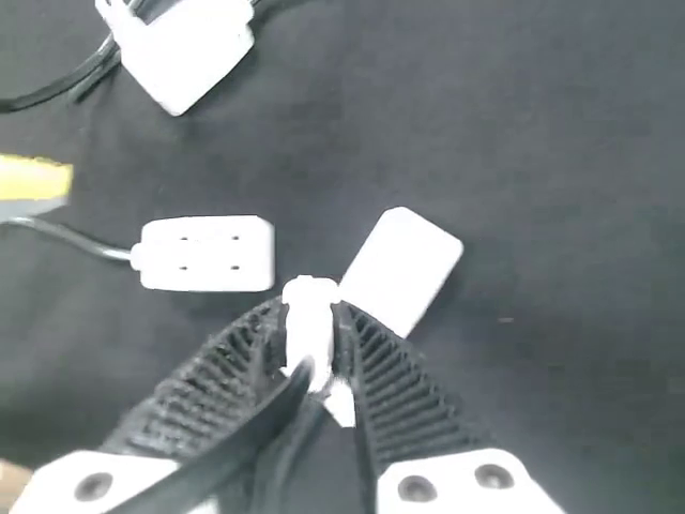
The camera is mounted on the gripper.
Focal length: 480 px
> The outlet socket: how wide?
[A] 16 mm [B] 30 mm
[B]
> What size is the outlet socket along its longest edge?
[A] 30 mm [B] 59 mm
[B]
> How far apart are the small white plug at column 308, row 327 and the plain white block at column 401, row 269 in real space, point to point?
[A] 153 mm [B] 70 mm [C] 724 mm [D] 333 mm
[B]
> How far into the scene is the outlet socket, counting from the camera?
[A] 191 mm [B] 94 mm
[A]
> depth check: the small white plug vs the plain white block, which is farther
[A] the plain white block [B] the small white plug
[A]
